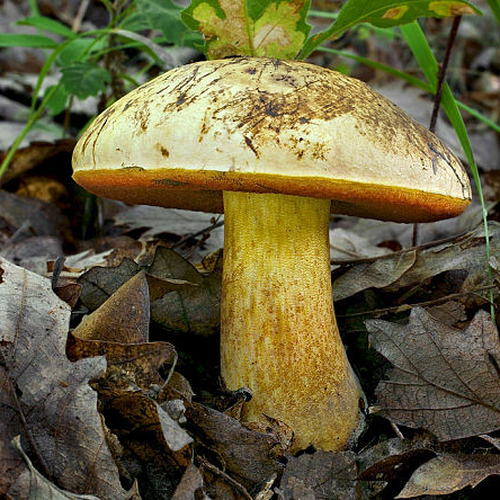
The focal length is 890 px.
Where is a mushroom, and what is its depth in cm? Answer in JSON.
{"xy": [275, 210], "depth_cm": 26.8}
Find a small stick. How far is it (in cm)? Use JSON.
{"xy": [438, 99], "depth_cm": 33.4}
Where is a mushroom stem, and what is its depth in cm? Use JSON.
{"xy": [284, 320], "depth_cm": 27.3}
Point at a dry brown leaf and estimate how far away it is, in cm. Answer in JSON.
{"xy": [449, 380], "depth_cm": 26.3}
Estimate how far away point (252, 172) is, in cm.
22.8
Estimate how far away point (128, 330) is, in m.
0.25
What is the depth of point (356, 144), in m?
0.24
